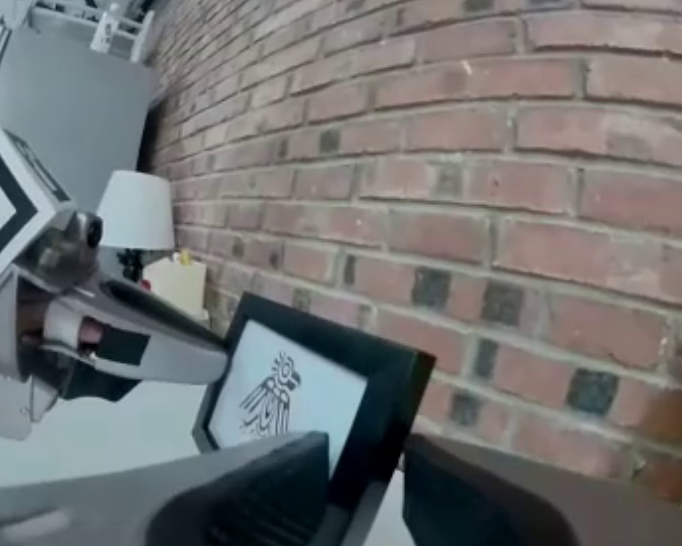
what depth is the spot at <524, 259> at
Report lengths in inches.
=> 9.8 in or so.
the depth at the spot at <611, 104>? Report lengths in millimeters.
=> 194 mm or so.
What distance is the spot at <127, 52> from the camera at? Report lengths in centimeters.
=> Close to 115.1 cm.
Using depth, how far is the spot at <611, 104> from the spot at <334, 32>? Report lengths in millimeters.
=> I get 408 mm.
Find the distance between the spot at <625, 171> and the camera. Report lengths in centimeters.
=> Approximately 19.0 cm.
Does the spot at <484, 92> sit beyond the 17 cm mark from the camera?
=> Yes
